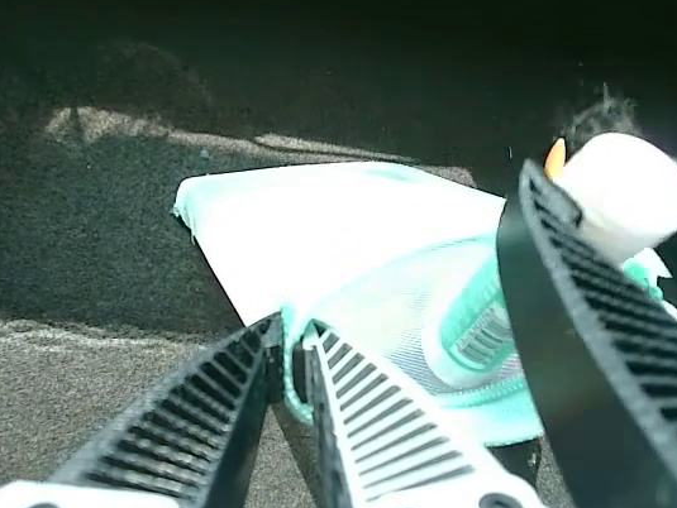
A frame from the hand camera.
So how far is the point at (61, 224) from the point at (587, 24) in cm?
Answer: 28.3
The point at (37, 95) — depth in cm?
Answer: 26.8
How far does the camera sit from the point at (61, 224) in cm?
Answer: 26.2
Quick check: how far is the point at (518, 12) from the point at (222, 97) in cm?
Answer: 16.0
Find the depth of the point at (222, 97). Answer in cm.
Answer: 27.8
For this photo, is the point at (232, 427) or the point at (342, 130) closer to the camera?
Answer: point at (232, 427)
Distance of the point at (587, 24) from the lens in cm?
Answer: 30.6
